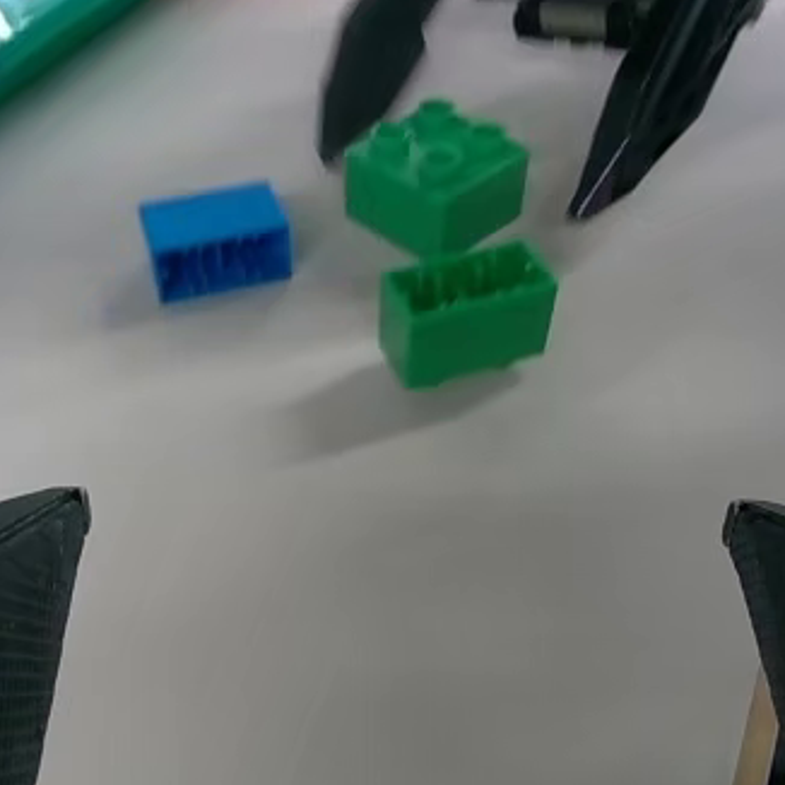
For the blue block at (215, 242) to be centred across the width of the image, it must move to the right.
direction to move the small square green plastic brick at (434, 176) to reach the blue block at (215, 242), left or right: left
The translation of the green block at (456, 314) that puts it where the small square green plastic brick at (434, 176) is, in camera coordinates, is 1 mm left, 36 mm up and 31 mm forward.
